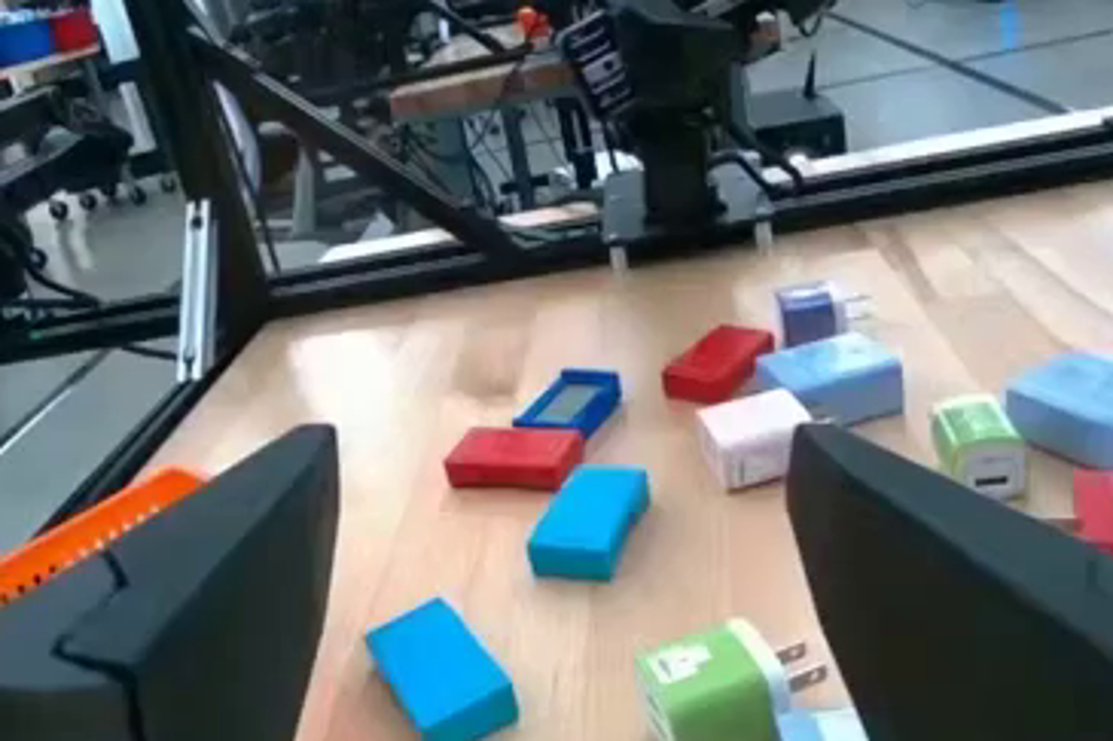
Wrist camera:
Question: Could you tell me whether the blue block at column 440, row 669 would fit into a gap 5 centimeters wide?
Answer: yep

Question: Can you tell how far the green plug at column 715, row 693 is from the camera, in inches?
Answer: about 11.5 inches

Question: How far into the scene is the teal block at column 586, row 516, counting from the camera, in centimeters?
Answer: about 42.0 centimeters

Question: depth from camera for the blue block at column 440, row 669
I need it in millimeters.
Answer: about 350 millimeters

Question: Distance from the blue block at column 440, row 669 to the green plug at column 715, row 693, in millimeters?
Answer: about 103 millimeters

